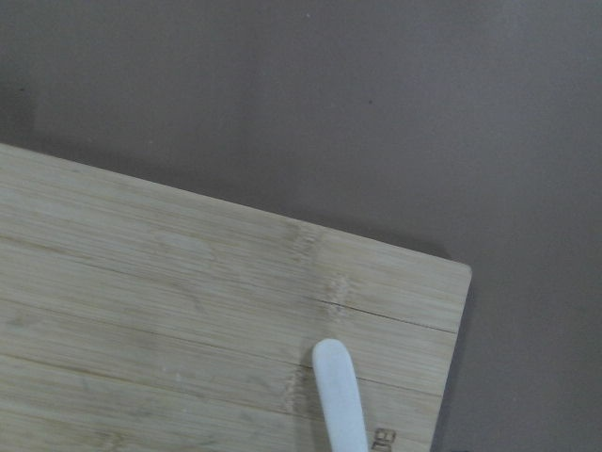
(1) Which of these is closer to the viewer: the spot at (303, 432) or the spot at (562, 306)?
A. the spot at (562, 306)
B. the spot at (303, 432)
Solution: B
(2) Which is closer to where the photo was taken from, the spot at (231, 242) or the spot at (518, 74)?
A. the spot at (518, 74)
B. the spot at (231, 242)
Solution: B
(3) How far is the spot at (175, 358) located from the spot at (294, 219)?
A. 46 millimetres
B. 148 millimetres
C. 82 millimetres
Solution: C
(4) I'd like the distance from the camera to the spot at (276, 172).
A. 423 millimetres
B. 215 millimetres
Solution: B
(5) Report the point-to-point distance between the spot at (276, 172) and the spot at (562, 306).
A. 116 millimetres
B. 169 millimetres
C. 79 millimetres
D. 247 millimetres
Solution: B
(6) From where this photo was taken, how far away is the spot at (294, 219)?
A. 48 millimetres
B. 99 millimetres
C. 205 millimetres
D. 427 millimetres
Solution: C
